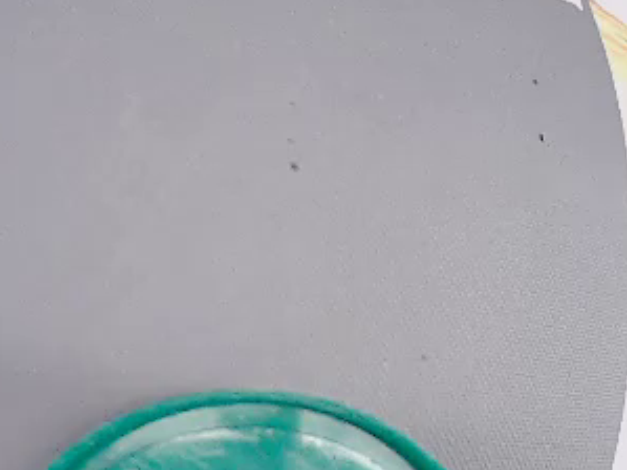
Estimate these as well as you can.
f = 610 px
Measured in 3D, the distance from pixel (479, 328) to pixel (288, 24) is 0.06 m.
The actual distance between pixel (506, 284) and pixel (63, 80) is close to 0.09 m.
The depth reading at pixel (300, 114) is 0.10 m.
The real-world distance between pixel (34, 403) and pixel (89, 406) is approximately 0.01 m.
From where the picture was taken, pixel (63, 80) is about 0.10 m away.
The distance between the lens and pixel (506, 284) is 0.10 m.
